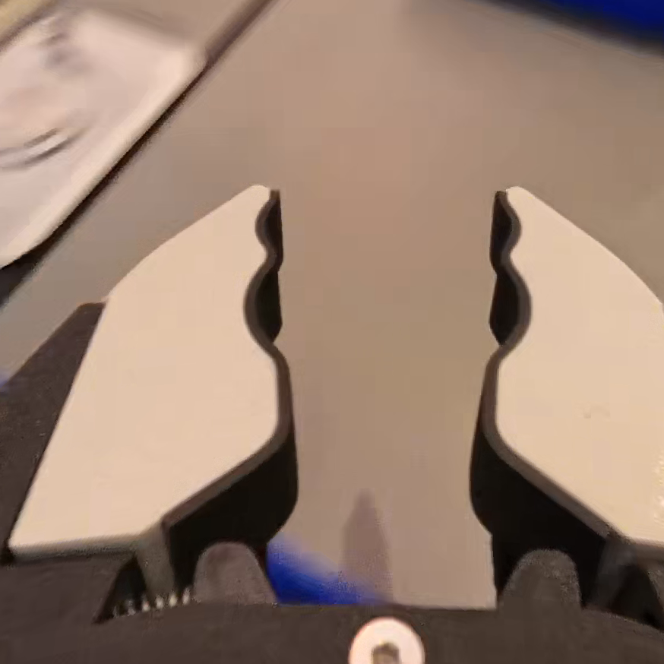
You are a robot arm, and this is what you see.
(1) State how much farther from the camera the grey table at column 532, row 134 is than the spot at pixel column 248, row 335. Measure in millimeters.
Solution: The grey table at column 532, row 134 is 320 mm farther back.
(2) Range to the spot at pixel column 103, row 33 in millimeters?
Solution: Depth: 505 mm.
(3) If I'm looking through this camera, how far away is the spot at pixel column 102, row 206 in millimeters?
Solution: It's about 438 mm away.
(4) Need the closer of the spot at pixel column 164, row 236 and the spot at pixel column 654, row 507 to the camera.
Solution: It's the spot at pixel column 654, row 507.
